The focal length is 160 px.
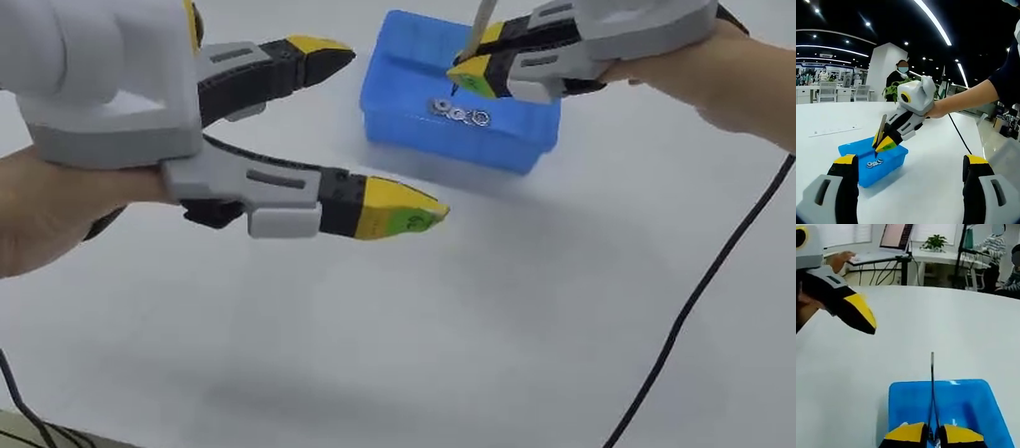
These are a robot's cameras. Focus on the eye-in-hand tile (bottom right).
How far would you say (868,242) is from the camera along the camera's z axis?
3791 mm

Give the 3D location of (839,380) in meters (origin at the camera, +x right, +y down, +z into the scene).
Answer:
(-0.116, 0.070, 0.245)

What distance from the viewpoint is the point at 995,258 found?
1839 millimetres

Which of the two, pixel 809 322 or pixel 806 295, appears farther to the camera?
pixel 809 322

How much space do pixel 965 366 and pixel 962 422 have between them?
0.380 feet

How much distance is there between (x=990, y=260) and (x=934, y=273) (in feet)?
4.027

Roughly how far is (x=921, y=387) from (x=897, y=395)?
0.029 m

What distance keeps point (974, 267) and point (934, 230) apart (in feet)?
8.069

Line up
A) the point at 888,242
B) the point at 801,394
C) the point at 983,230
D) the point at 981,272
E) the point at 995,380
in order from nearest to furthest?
1. the point at 801,394
2. the point at 995,380
3. the point at 888,242
4. the point at 983,230
5. the point at 981,272

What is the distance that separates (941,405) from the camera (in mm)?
201

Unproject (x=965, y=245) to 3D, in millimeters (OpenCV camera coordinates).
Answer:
(584, -1012, 1513)

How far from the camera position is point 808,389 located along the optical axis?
0.224m

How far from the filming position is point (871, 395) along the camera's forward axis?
0.224 m

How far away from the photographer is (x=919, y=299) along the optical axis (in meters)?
0.536

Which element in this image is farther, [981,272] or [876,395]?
[981,272]

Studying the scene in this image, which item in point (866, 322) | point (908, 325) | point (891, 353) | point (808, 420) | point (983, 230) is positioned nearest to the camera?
point (866, 322)

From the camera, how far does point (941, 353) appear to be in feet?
1.002

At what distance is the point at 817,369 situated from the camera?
0.264 metres

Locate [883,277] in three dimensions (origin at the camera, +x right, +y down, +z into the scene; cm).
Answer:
(-62.1, -139.3, 369.2)

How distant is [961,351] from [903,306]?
0.788 ft

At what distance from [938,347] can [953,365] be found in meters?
0.055

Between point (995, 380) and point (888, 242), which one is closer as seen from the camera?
point (995, 380)

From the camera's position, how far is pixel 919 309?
468 mm
